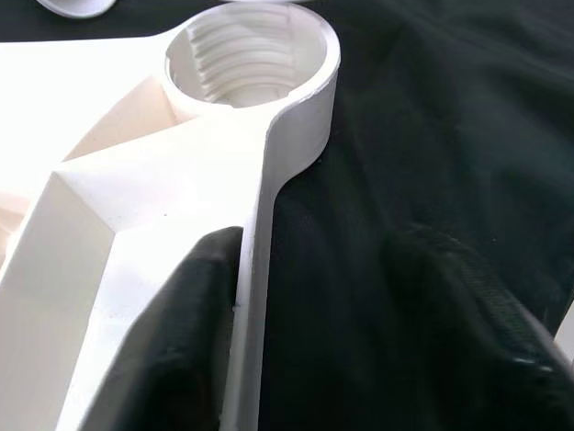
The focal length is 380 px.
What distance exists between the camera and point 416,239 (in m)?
0.085

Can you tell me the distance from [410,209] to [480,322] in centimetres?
6.6

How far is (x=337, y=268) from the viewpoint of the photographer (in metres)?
0.113

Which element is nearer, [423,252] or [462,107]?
[423,252]

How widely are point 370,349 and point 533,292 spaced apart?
1.96 inches

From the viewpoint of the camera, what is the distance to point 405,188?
12.8 centimetres

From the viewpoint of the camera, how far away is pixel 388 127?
14.6 cm

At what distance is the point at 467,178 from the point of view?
0.126 m

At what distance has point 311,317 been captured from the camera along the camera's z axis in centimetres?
10.4

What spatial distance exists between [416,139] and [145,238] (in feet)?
0.370

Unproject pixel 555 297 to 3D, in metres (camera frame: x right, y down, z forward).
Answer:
(0.075, 0.023, 0.102)

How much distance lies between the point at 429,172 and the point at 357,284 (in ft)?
0.169

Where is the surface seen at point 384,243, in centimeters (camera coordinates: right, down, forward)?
(2.8, 0.8, 10.8)

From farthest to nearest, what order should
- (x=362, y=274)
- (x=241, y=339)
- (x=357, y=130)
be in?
(x=357, y=130), (x=362, y=274), (x=241, y=339)

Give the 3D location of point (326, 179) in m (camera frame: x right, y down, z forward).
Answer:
(0.014, -0.013, 0.134)

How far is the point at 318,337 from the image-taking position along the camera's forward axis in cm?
9.9

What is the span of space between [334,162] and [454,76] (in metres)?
0.065

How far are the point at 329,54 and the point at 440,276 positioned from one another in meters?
0.104

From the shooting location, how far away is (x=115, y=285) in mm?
140

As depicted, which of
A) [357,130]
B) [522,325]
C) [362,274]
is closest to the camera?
[522,325]

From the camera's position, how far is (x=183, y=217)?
14.9 cm

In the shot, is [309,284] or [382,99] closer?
[309,284]

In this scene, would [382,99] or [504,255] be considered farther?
[382,99]
